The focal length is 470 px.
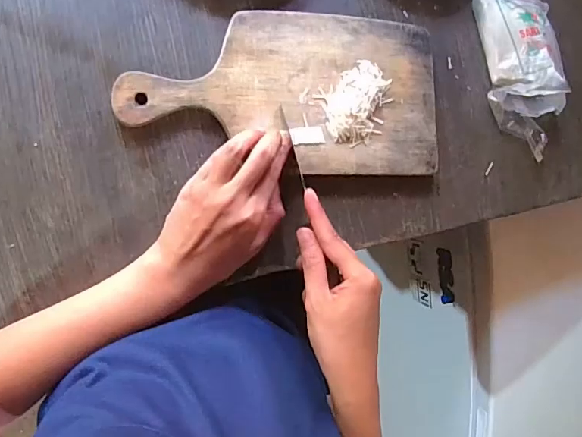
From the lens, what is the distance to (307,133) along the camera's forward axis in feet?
1.451

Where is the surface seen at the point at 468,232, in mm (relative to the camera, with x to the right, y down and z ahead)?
(276, 13, 686)

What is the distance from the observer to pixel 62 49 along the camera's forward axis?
15.16 inches

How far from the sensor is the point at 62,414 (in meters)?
0.295

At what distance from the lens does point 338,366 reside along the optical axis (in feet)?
1.208

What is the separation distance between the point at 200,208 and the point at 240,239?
0.042m

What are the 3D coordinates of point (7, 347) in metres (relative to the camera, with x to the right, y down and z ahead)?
(-0.229, 0.100, 0.317)

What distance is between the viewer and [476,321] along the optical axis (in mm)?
686

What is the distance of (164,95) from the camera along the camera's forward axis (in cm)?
40.2

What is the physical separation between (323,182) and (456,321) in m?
0.428

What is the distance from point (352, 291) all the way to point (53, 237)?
276mm

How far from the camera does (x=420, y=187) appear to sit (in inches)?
19.36

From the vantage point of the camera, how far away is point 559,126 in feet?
1.765

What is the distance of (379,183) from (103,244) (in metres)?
0.280

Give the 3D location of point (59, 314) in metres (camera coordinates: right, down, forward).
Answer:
(-0.192, 0.077, 0.348)

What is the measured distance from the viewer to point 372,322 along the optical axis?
0.390 m

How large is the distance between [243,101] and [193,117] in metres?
0.049
